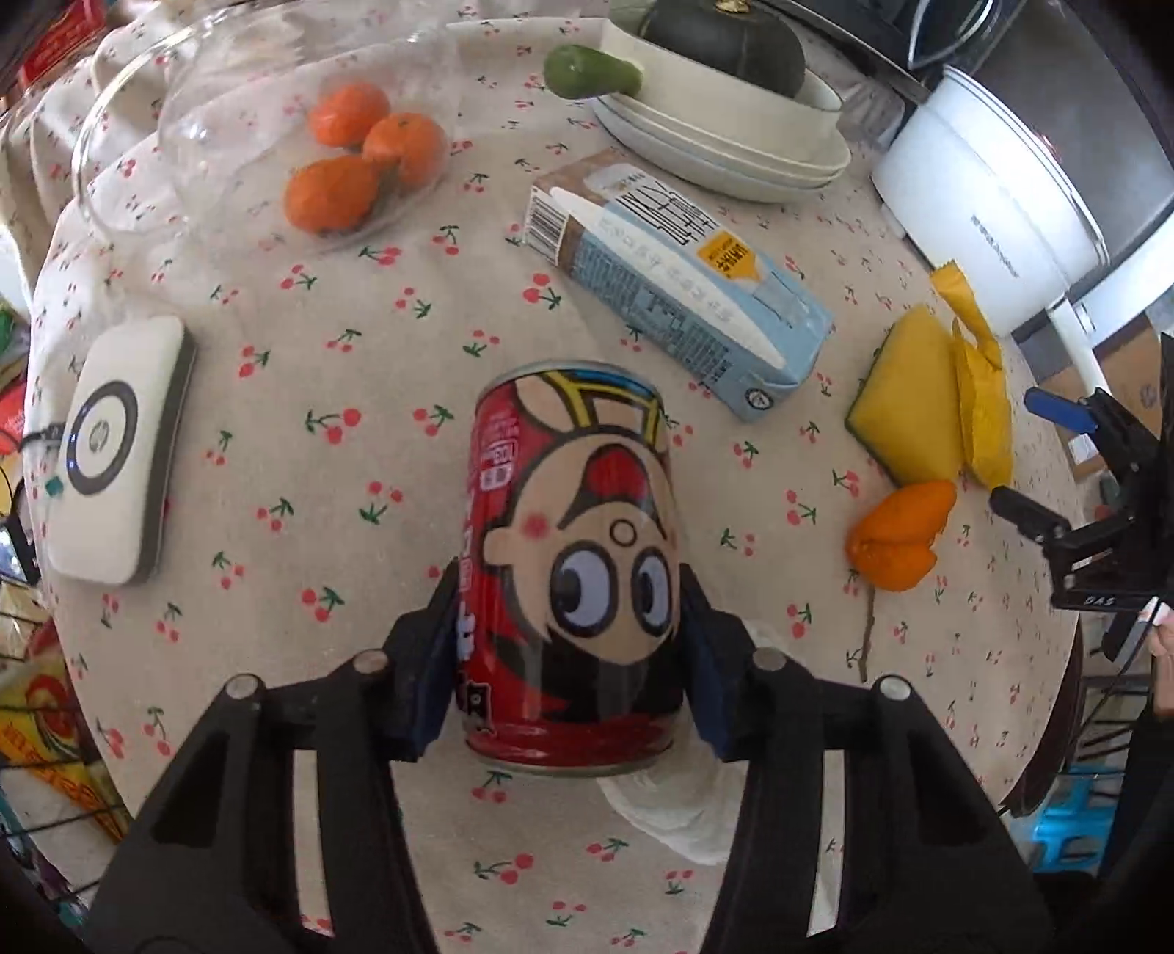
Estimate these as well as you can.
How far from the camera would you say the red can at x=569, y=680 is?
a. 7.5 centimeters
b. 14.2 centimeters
a
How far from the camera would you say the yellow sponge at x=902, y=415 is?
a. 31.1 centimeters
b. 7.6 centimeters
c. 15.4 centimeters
c
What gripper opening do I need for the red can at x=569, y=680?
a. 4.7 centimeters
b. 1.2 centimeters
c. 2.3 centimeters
a
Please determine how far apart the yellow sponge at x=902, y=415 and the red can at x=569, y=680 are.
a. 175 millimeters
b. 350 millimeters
a
